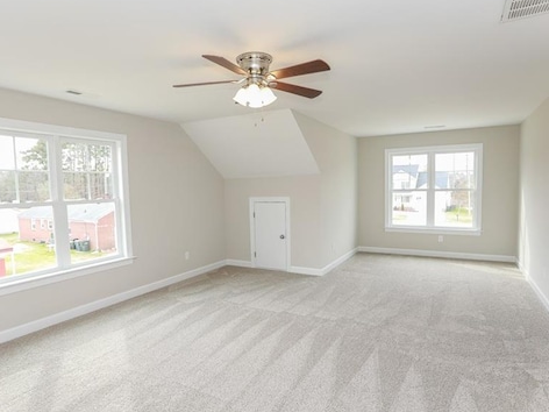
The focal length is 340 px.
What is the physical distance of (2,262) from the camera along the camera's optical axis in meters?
3.37

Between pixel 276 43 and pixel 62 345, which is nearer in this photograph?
pixel 276 43

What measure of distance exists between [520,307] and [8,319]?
5.65 meters

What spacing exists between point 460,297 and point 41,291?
5.05m

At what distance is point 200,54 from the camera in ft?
8.50

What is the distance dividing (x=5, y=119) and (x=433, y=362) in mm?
4578

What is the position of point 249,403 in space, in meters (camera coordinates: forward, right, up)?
(2.33, -0.18, -1.38)

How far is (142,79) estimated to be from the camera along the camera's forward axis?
3.12 meters

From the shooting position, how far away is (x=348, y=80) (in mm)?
3345

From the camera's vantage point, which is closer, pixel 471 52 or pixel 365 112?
pixel 471 52

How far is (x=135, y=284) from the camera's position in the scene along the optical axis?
4623mm

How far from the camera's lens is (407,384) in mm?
2557

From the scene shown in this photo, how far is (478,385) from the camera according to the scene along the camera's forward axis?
2.53 m

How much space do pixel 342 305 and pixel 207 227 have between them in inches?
111

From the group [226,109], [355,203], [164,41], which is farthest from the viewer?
[355,203]

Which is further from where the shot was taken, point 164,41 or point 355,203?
point 355,203

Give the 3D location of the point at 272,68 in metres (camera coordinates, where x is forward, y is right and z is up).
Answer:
(2.93, -0.02, 1.17)

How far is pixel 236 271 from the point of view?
19.4ft

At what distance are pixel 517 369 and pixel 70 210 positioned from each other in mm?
4688

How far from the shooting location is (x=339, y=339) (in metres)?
3.31

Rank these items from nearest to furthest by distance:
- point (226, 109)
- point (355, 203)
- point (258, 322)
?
point (258, 322) → point (226, 109) → point (355, 203)

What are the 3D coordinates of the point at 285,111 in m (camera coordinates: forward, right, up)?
(4.43, 0.14, 1.22)

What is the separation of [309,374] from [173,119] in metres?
3.85
